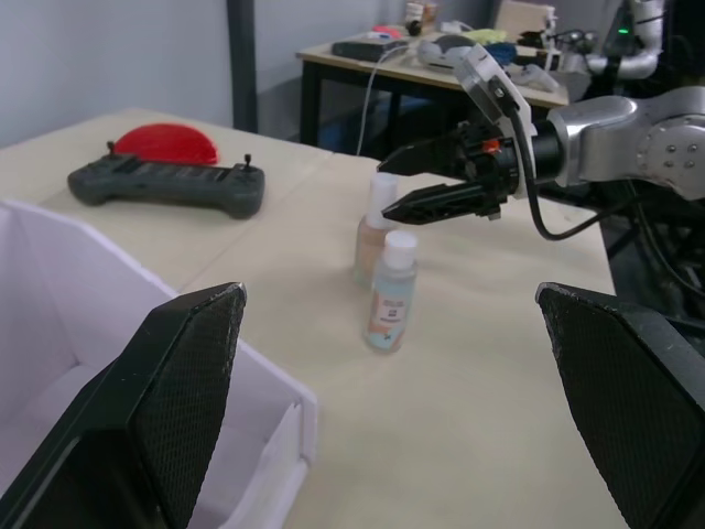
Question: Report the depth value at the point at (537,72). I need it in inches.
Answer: 49.2 inches from the camera.

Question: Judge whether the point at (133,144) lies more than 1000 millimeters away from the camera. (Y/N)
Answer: N

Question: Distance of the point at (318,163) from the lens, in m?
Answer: 0.650 meters from the camera.

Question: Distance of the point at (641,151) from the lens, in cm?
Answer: Around 32.4 centimeters.

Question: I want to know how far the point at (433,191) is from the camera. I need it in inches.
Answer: I'd say 13.2 inches.

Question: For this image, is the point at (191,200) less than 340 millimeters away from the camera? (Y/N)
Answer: N

